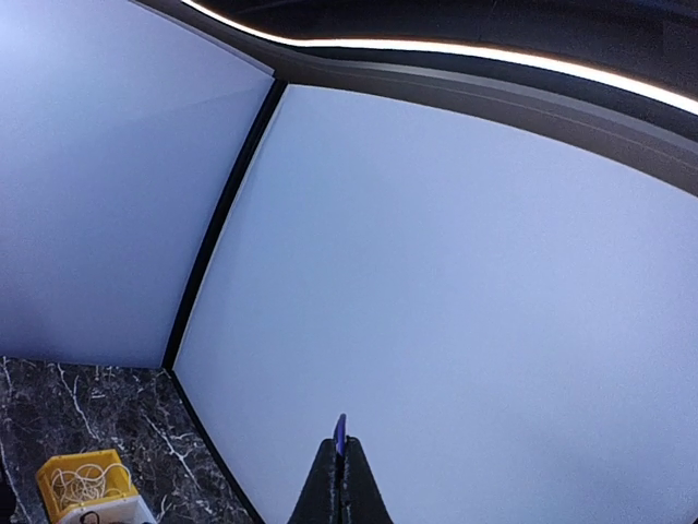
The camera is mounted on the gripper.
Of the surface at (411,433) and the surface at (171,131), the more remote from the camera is the surface at (171,131).
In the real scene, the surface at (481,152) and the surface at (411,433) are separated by 46 centimetres, point to point.
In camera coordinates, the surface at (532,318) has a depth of 46 centimetres.
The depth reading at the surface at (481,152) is 55 centimetres.
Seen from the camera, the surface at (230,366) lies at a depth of 89 centimetres.
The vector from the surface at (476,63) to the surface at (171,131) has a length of 238 centimetres.
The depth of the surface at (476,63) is 236 centimetres.
